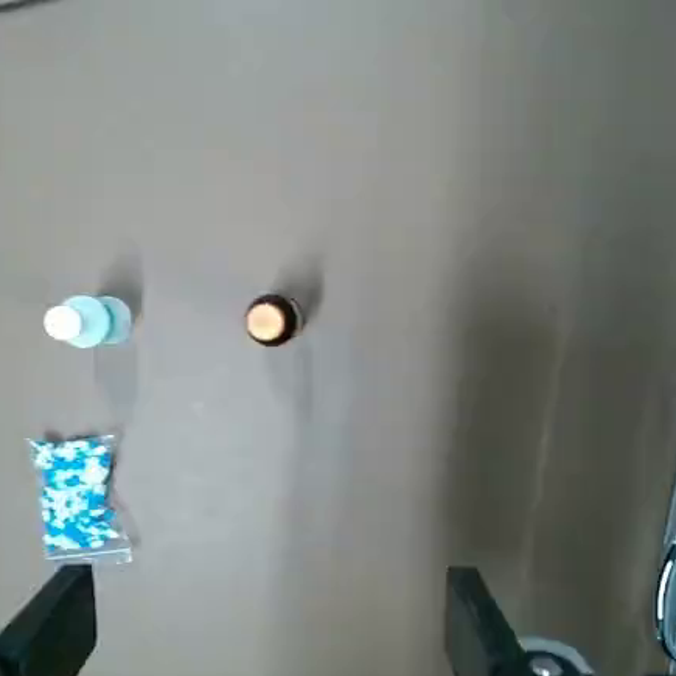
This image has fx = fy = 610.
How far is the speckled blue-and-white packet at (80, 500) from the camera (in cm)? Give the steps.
True size ≈ 12.9 cm
Edges: (72, 441), (89, 561)
Size in the image = sqrt((89 - 72)^2 + (561 - 441)^2) = 121 px
Depth = focal length * true size / size in the image = 610 * 12.9 / 121 = 65.0 cm
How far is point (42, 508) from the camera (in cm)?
62.6
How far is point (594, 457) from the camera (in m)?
0.573
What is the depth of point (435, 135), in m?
0.549
